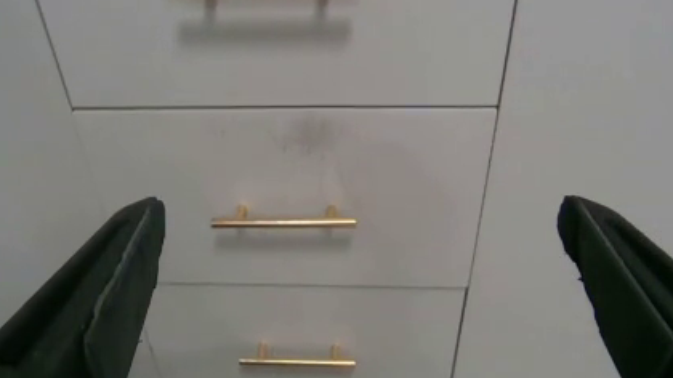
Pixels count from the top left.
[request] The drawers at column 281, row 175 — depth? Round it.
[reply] 21 in
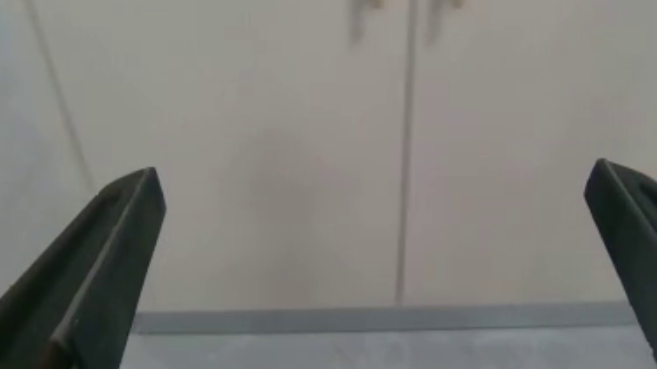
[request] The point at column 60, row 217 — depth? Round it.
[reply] 28 in
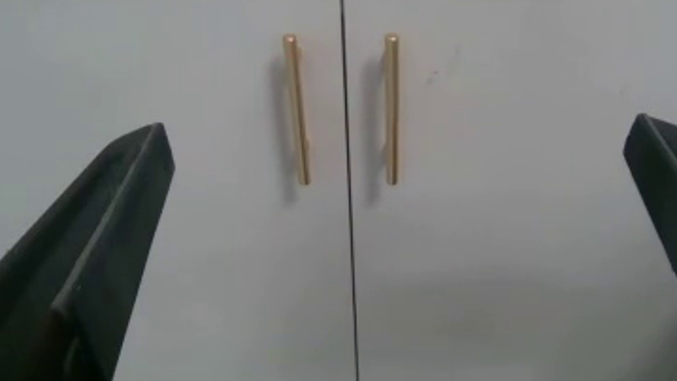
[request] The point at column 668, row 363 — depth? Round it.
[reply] 30 in
